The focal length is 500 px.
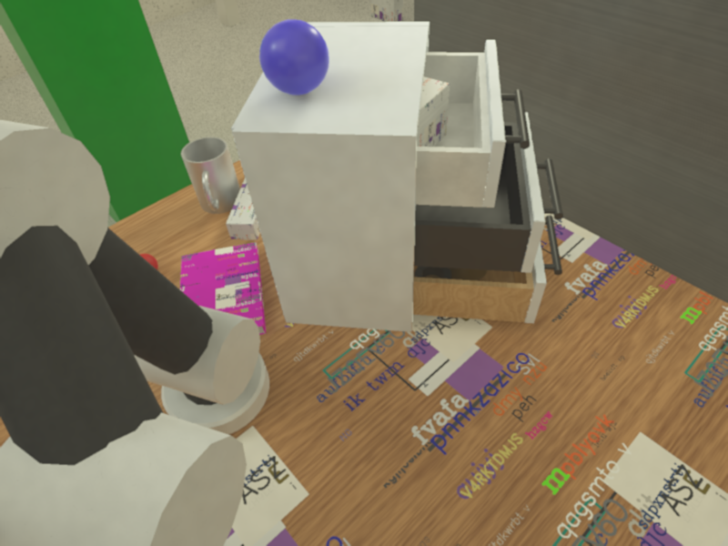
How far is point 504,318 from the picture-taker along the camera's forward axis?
0.688 metres

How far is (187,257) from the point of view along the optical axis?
80.2 centimetres

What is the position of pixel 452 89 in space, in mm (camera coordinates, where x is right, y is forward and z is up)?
(121, 685, 250)

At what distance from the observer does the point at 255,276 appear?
0.767 m

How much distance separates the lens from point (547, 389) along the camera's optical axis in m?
0.633

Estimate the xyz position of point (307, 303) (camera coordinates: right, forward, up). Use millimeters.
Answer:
(-78, 687, -42)

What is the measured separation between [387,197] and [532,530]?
1.248 feet

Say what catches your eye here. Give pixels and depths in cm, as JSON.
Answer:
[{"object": "ball", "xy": [294, 56], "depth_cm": 48.7}, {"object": "mug", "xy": [211, 174], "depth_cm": 84.2}, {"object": "book", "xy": [226, 281], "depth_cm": 76.3}]

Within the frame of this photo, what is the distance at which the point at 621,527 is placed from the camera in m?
0.522

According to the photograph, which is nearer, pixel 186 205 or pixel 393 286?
pixel 393 286

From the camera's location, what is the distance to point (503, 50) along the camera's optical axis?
3.294 ft

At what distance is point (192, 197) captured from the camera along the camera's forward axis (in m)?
0.938

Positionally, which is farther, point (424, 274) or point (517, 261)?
point (424, 274)

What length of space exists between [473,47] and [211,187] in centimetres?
62.0

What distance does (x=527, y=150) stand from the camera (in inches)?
25.33

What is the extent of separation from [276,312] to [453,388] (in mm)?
278

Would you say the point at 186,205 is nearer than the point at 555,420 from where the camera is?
No

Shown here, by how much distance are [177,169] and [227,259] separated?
1.508 m
